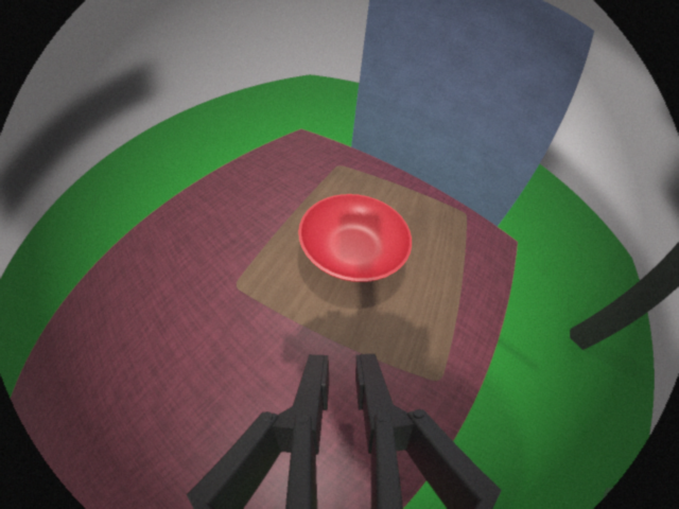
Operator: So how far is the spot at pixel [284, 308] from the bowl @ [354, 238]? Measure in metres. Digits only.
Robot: 0.133
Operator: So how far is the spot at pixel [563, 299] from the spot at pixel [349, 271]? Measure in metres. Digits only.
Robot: 1.902
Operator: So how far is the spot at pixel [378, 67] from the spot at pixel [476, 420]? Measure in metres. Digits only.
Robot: 1.421
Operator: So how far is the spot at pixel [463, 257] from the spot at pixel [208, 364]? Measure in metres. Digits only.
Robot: 0.369
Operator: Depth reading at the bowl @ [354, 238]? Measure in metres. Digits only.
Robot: 0.306
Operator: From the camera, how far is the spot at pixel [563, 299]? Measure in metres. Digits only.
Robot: 1.063
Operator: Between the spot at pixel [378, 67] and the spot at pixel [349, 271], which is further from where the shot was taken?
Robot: spot at pixel [378, 67]
